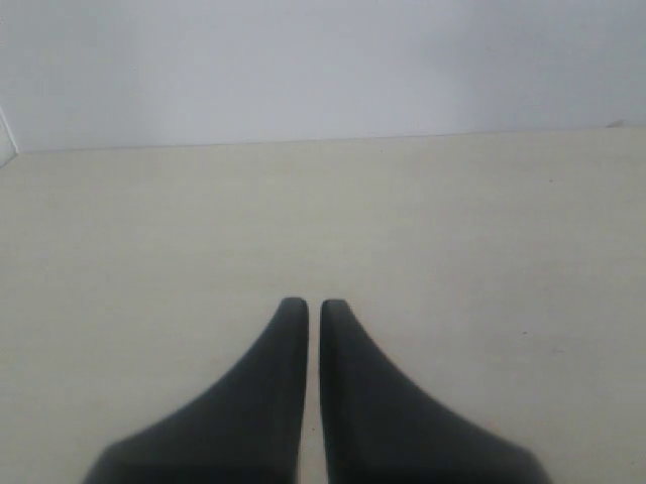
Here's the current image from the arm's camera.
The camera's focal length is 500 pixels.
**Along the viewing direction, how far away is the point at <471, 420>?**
11.7 in

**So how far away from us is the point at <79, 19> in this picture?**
22.1 in

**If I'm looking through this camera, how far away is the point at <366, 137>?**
25.5 in

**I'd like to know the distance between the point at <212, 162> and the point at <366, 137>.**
7.9 in

